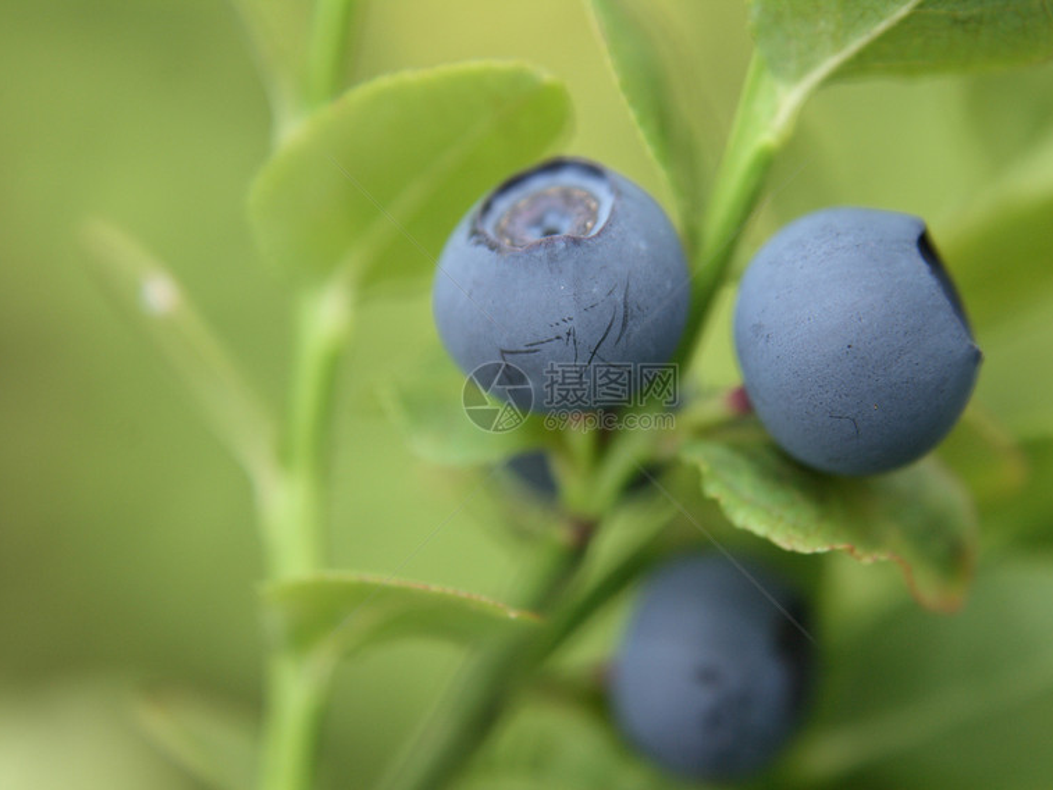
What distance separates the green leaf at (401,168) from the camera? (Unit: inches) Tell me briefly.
About 2.2 inches from the camera.
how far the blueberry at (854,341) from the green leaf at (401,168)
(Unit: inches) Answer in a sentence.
They're about 0.7 inches apart.
